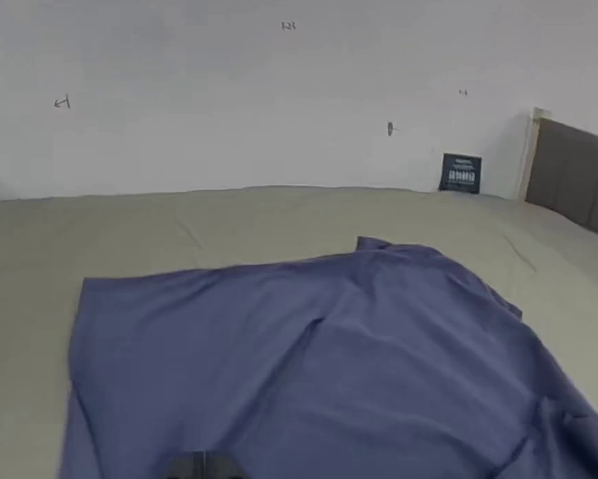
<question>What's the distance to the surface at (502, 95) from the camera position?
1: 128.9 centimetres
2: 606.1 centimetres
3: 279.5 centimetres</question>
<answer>1</answer>
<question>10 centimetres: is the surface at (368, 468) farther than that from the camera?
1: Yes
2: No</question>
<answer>1</answer>
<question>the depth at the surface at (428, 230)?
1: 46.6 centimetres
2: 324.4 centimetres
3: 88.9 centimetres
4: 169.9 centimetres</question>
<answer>3</answer>
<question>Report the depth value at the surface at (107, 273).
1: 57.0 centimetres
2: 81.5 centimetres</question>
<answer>1</answer>
